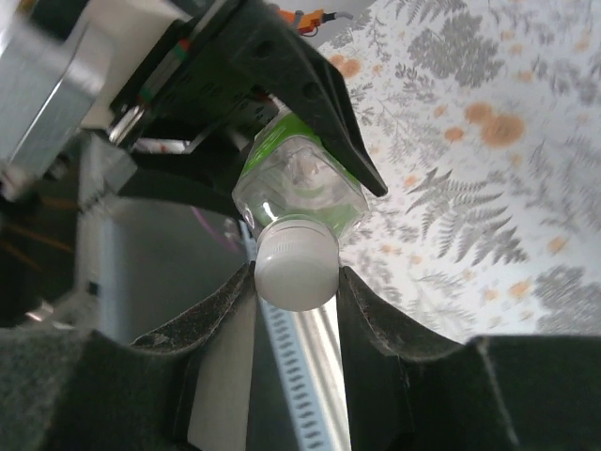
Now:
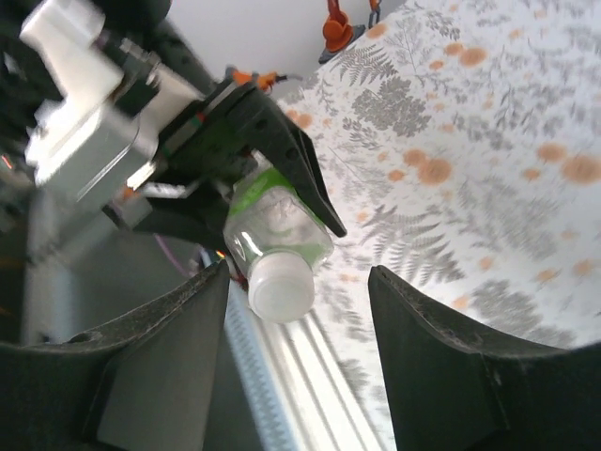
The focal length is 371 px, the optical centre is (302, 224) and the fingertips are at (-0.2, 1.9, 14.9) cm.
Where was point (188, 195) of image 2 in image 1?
[191, 151]
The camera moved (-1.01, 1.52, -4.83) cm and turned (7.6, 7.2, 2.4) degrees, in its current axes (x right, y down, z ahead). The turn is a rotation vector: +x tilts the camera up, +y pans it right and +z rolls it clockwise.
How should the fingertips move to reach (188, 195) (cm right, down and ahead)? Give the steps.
In image 1: (191, 151)
Lens distortion: small
Corrected for the turn = (191, 151) rotated by (-7.6, -7.2, -2.4) degrees = (138, 205)
Disparity in x = 138 - 188 = -50 px
Pixels from centre = 138 - 302 = -164 px
Depth = (focal length × move right - pixels from centre × move ahead) / disparity = (371 × (-1.01) - (-164) × (-4.83)) / (-50) = (-374.71 - 792.12) / (-50) = -1166.83 / (-50) = 23.3 cm
Right of the camera = (x - centre x) × depth / focal length = (188 - 302) × 23.3 / 371 = -7.2 cm
Down from the camera = (y - centre y) × depth / focal length = (195 - 224) × 23.3 / 371 = -1.8 cm
From the fingertips = (right, down, depth) - fingertips = (-7.2, -1.8, 23.3) - (-0.2, 1.9, 14.9) = (-7.0, -3.7, 8.4) cm
If I closed now, would that point be between the fingertips? no
